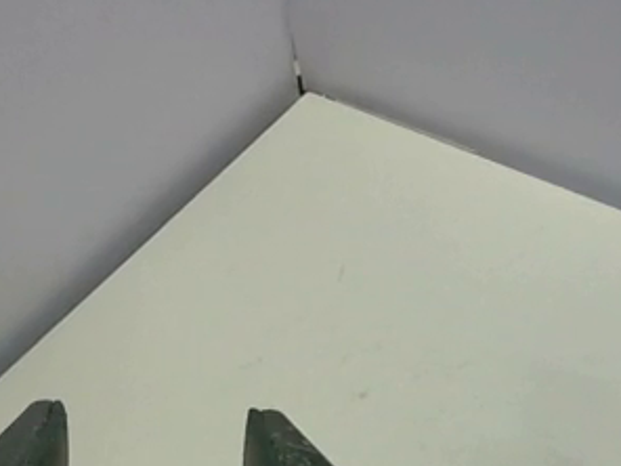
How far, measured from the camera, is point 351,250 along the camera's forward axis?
865 millimetres

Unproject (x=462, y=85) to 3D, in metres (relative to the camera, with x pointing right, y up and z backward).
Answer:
(0.136, 0.135, -0.886)

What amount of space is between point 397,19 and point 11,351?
0.477m

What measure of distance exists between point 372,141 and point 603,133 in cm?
23.2

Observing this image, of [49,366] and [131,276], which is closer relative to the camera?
[49,366]

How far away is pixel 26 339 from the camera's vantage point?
2.765ft

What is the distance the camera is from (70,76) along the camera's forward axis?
77.2 centimetres

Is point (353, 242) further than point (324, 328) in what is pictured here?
Yes

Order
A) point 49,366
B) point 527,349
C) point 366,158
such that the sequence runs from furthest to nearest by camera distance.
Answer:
point 366,158, point 49,366, point 527,349

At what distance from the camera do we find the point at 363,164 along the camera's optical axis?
939 mm

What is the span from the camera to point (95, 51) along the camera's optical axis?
78.6 cm

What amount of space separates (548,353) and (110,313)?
391 mm

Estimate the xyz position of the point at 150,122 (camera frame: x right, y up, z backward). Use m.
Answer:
(-0.155, 0.105, -0.873)

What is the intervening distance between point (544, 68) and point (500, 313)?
0.685ft

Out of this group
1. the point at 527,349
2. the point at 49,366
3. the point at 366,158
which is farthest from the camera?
the point at 366,158

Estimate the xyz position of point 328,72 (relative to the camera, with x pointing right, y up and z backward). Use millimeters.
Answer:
(15, 168, -997)

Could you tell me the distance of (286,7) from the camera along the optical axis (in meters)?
0.969

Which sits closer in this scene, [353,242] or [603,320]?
[603,320]

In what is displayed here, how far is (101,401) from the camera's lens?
0.782 metres

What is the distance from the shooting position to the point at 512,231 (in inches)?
33.64

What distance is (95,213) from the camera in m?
0.856

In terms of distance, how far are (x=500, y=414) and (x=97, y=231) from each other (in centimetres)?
40.5

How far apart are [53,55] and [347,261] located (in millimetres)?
320
